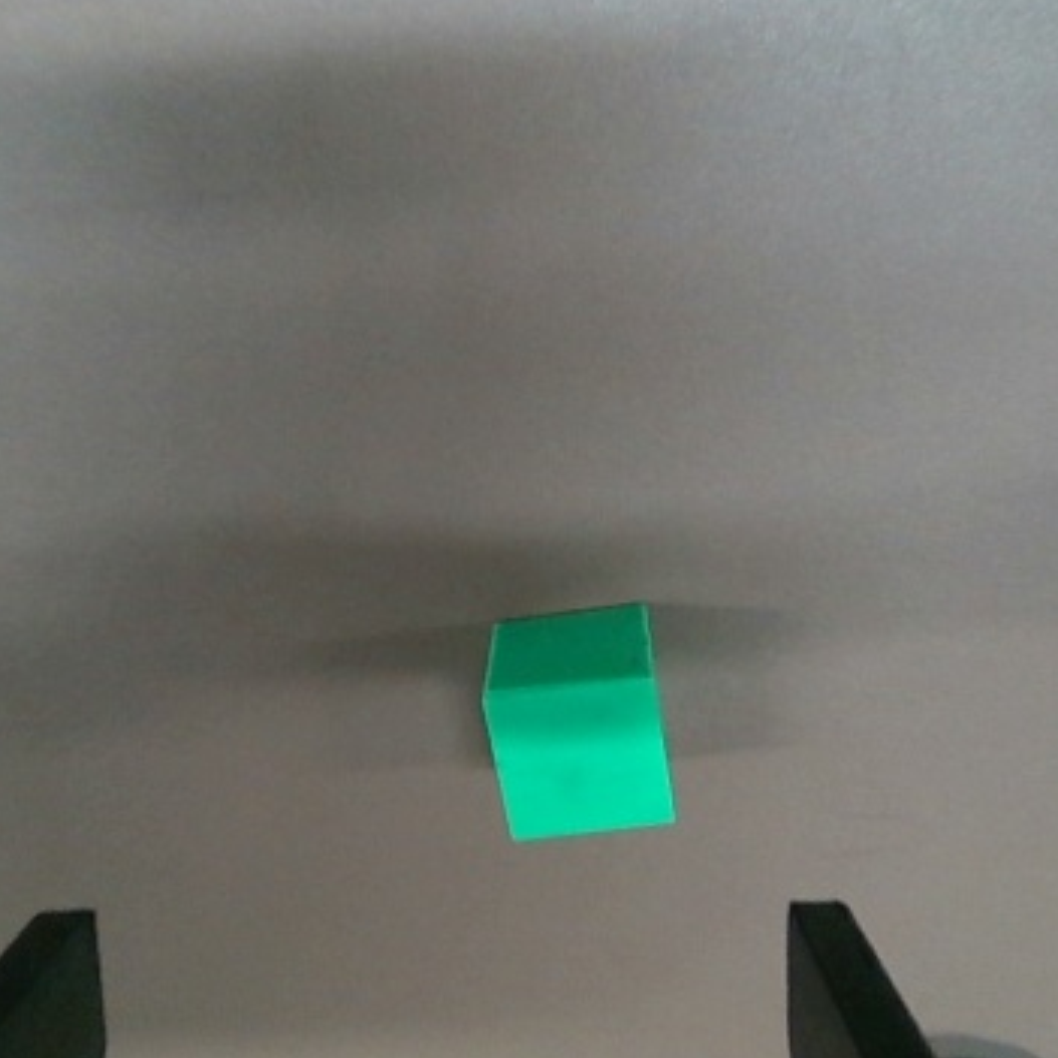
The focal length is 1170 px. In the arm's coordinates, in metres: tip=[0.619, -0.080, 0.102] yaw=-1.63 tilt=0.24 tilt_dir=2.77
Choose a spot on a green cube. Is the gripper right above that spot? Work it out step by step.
Green cube: pixel (571, 709)
Where the gripper would land: (506, 599)
Offset right in the image ≈ 0.016 m
Offset up in the image ≈ -0.009 m
Image right, in the arm's axes = (cos(yaw), sin(yaw)) = (cos(-1.63), sin(-1.63)) = (-0.059, -0.998)
Image up, in the arm's axes = (-sin(yaw), cos(yaw)) = (0.998, -0.059)
Move = offset right * image right + offset up * image up = 0.016 * (-0.059, -0.998) + (-0.009) * (0.998, -0.059) = (-0.010, -0.015) m
Goal = tip + move = (0.619, -0.080) + (-0.010, -0.015) = (0.609, -0.095) m
Distance to move = sqrt((-0.010)^2 + (-0.015)^2) = 0.018 m
Lined up (within 0.02 m)? 0.018 < 0.02, so yes
